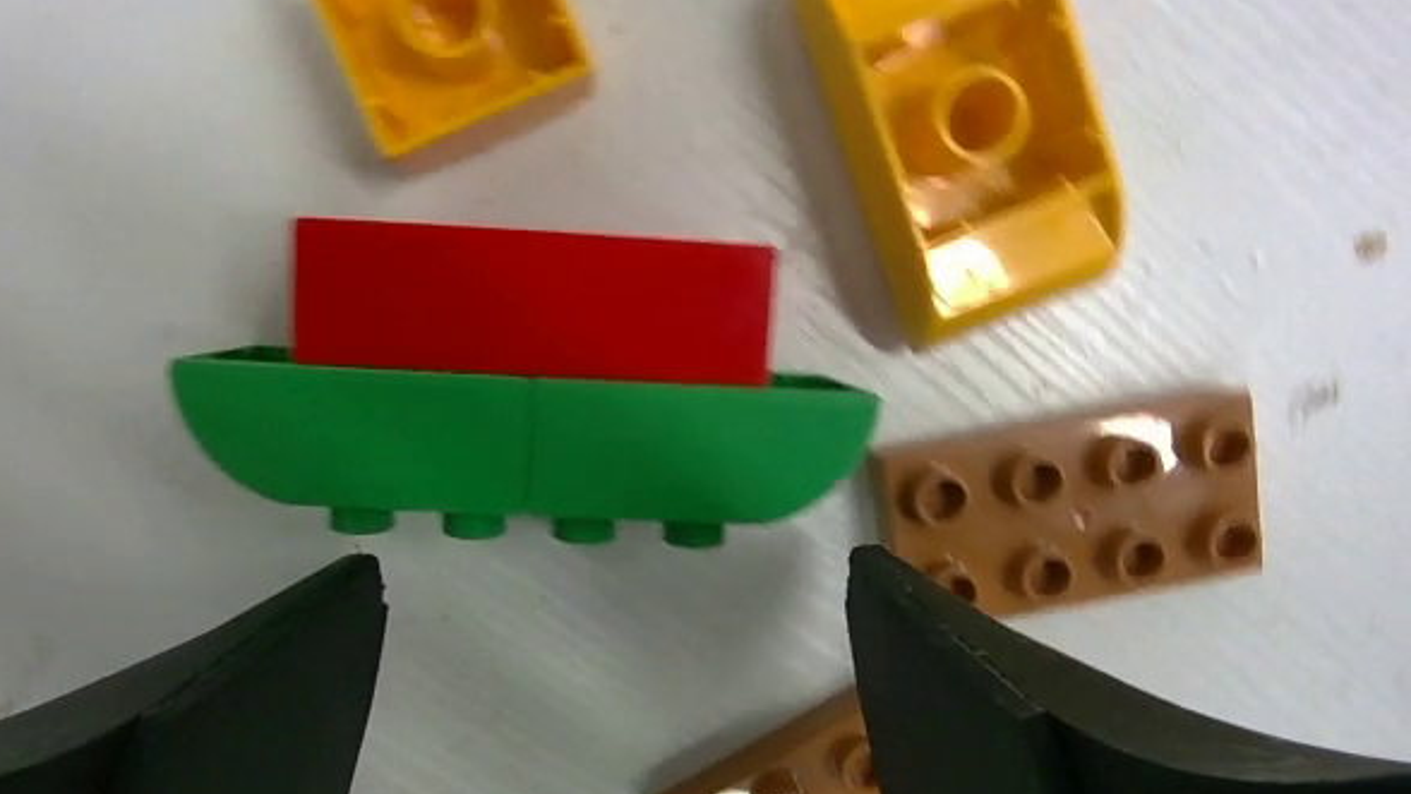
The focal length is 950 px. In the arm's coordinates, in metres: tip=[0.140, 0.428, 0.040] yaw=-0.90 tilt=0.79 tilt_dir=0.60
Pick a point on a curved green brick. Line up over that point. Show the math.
Curved green brick: pixel (521, 437)
Spot straight below the gripper: (612, 554)
Offset right in the picture ≈ -0.013 m
Offset up in the picture ≈ 0.023 m
Picture right, in the arm's axes = (cos(yaw), sin(yaw)) = (cos(-0.90), sin(-0.90)) = (0.622, -0.783)
Picture up, in the arm's axes = (-sin(yaw), cos(yaw)) = (0.783, 0.622)
Move = offset right × picture right + offset up × picture up = -0.013 × (0.622, -0.783) + 0.023 × (0.783, 0.622) = (0.010, 0.024) m
Target = tip + move = (0.140, 0.428) + (0.010, 0.024) = (0.150, 0.452) m
Length of the move = √(0.010² + 0.024²) = 0.026 m
Lined up before the move (within 0.02 m)? 0.026 ≥ 0.02, so no
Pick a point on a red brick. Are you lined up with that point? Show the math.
Red brick: pixel (536, 301)
Spot straight below the gripper: (612, 554)
Offset right in the picture ≈ -0.010 m
Offset up in the picture ≈ 0.040 m
Picture right, in the arm's axes = (cos(yaw), sin(yaw)) = (cos(-0.90), sin(-0.90)) = (0.622, -0.783)
Picture up, in the arm's axes = (-sin(yaw), cos(yaw)) = (0.783, 0.622)
Move = offset right × picture right + offset up × picture up = -0.010 × (0.622, -0.783) + 0.040 × (0.783, 0.622) = (0.025, 0.033) m
Target = tip + move = (0.140, 0.428) + (0.025, 0.033) = (0.165, 0.461) m
Length of the move = √(0.025² + 0.033²) = 0.041 m
Lined up (within 0.02 m)? 0.041 ≥ 0.02, so no
